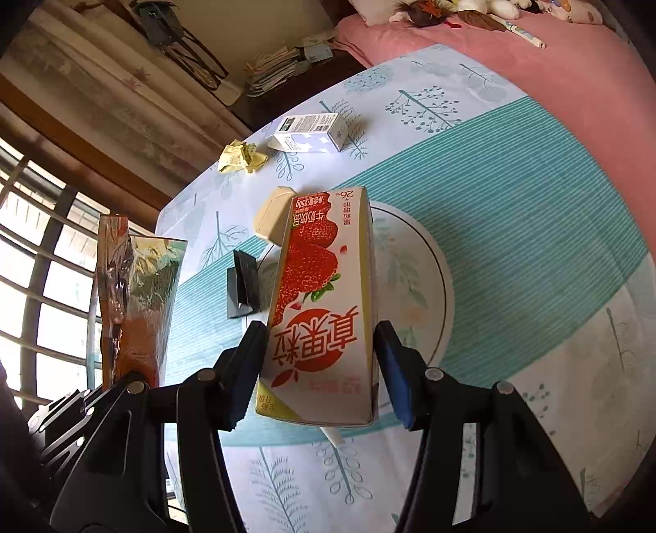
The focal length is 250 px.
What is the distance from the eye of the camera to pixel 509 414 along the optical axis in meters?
0.051

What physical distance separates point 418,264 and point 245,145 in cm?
26.8

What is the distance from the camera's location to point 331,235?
12.1cm

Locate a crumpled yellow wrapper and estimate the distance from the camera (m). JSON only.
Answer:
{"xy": [240, 158], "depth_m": 0.313}

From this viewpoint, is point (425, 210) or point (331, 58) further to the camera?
point (331, 58)

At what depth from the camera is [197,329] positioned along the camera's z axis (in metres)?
0.277

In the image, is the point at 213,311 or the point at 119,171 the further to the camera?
the point at 119,171

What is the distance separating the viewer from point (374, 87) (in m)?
0.296

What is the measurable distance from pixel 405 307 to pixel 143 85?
0.935m

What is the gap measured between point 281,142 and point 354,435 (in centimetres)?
33.3

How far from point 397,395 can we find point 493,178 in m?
0.203

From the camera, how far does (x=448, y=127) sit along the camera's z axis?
0.218 meters

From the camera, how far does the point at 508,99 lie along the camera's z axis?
7.58 inches

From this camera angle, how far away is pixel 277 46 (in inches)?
34.28

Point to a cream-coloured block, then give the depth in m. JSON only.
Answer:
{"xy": [273, 217], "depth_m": 0.242}

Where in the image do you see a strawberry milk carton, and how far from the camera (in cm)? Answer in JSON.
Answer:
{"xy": [324, 304], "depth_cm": 10.3}

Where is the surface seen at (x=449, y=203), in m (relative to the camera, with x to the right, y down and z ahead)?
(0.109, -0.045, 0.192)

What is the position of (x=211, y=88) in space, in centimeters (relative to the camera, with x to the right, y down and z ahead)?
(-42.5, -64.6, 74.3)

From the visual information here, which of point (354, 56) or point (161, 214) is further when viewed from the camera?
point (354, 56)

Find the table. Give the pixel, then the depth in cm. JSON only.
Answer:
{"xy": [513, 172], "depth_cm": 17.1}

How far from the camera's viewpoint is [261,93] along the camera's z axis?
2.815ft

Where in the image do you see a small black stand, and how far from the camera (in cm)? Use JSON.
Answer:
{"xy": [244, 287], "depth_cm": 23.0}
